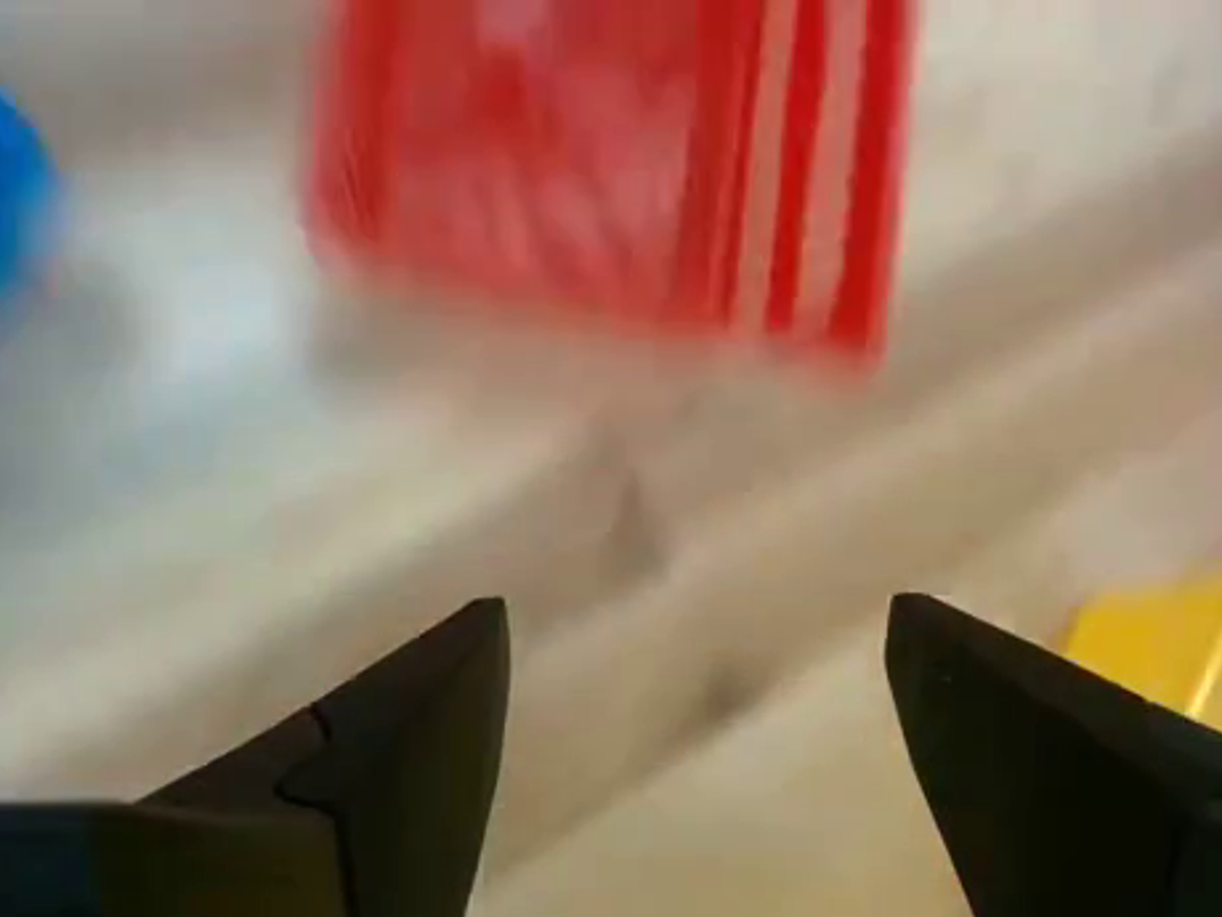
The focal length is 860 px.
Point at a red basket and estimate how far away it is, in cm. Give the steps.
Location: (620, 160)
Edges: (318, 127), (898, 181)
Apparent size = √((898 - 318)² + (181 - 127)²) = 583 px
Actual size ≈ 16.7 cm
Depth = focal length × actual size / apparent size = 860 × 16.7 / 583 = 24.6 cm
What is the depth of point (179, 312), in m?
0.193
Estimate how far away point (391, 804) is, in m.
0.067
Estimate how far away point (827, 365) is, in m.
0.250
